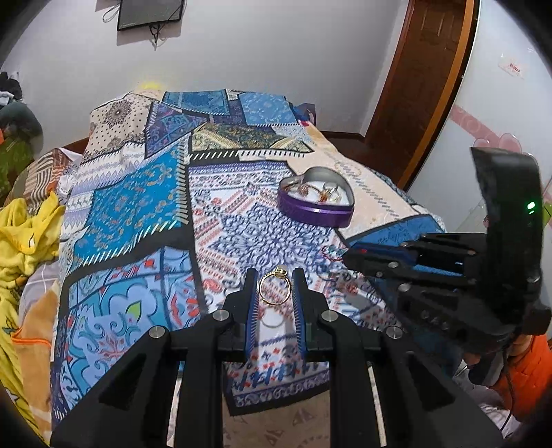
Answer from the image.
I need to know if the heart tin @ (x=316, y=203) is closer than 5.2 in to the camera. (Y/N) N
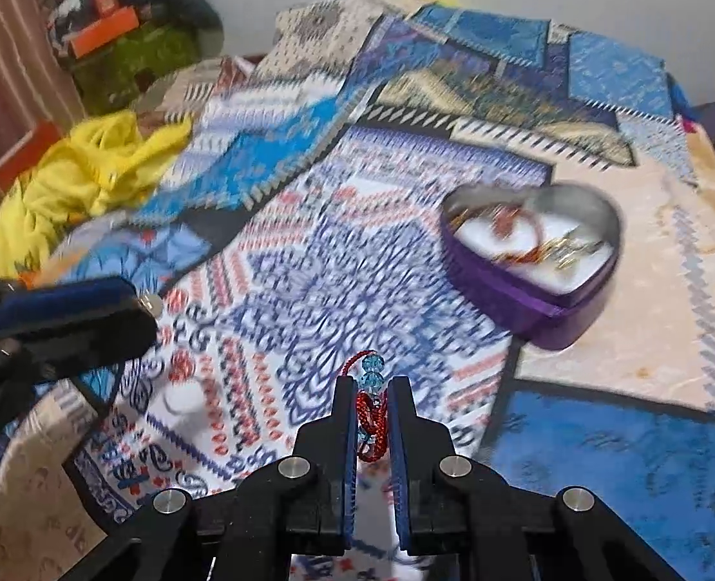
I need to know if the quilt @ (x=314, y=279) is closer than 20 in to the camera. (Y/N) Y
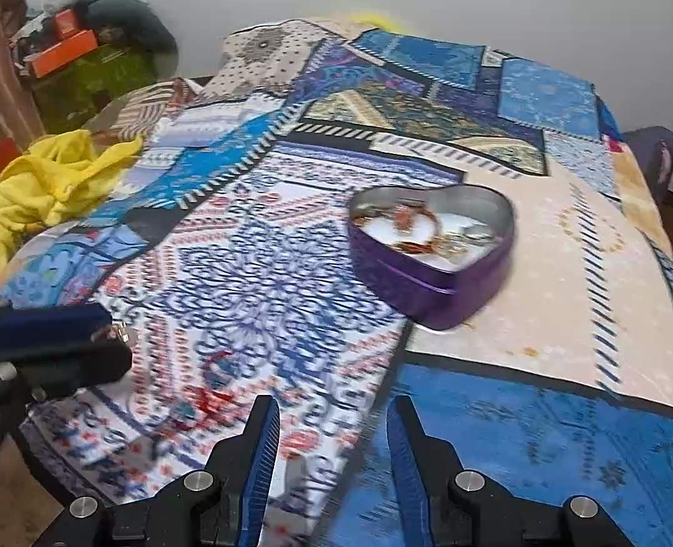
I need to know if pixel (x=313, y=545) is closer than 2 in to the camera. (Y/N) N
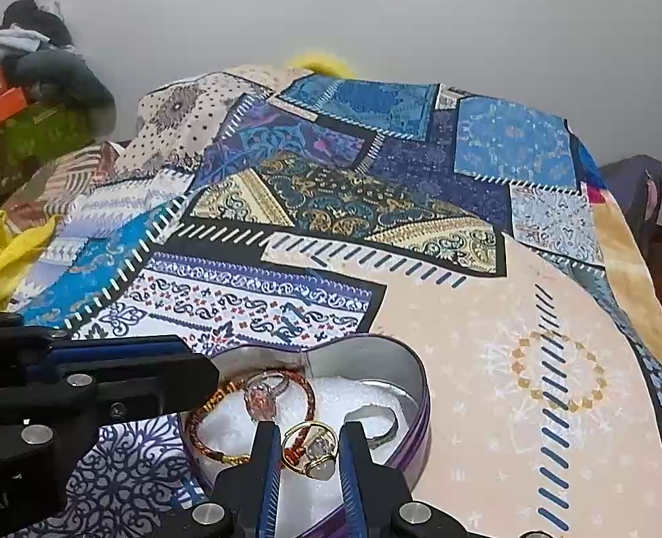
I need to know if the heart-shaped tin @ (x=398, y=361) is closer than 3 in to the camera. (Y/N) N
